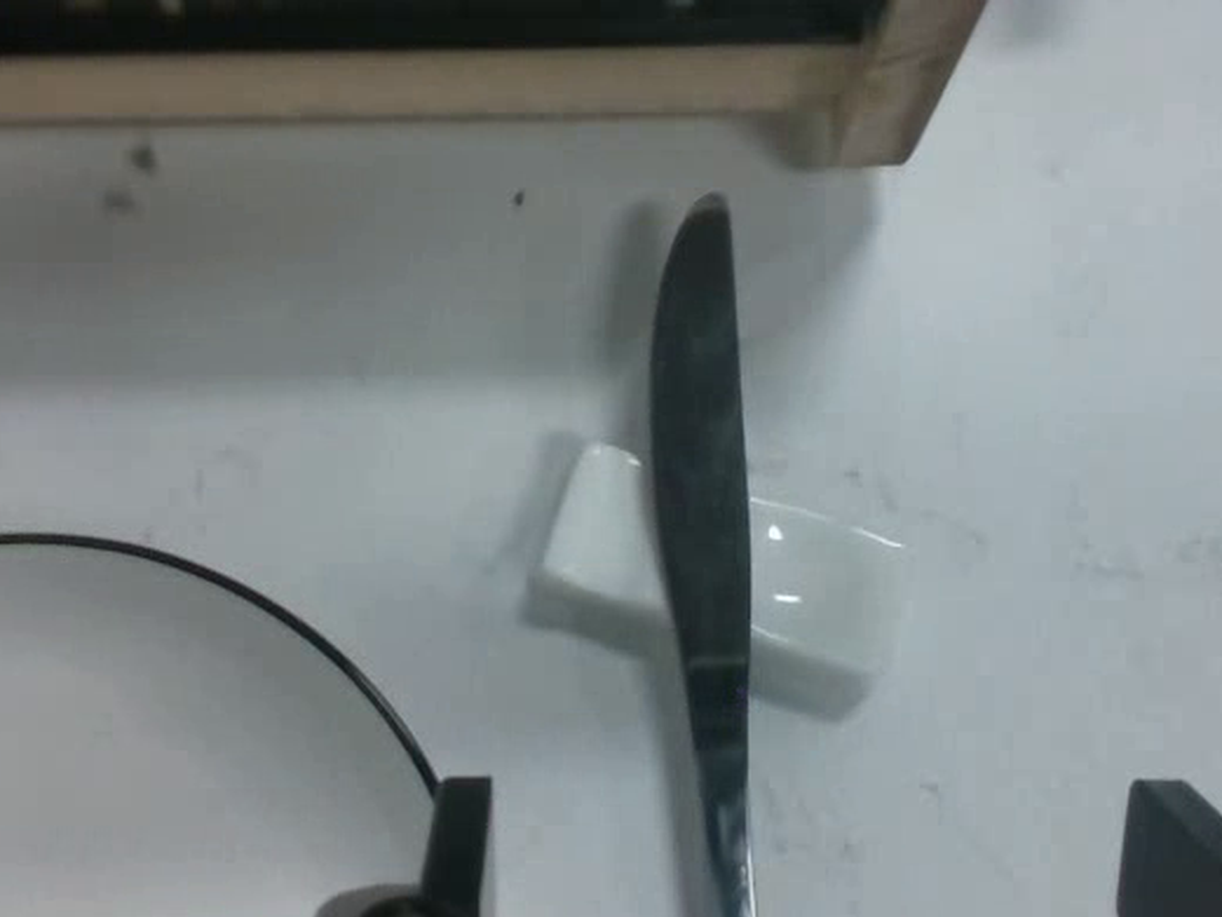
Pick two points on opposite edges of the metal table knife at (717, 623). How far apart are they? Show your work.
Real size: about 1.4 cm
Edges: (675, 626), (748, 621)
Size in pixels = sqrt((748 - 675)^2 + (626 - 621)^2) = 73 px
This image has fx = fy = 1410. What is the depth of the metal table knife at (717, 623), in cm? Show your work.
Depth = focal length * real size / size in pixels = 1410 * 1.4 / 73 = 27.0 cm
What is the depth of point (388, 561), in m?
0.296
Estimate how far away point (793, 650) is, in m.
0.276
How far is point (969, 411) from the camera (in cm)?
29.9
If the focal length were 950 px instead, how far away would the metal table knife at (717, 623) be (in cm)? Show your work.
Depth = focal length * real size / size in pixels = 950 * 1.4 / 73 = 18.2 cm
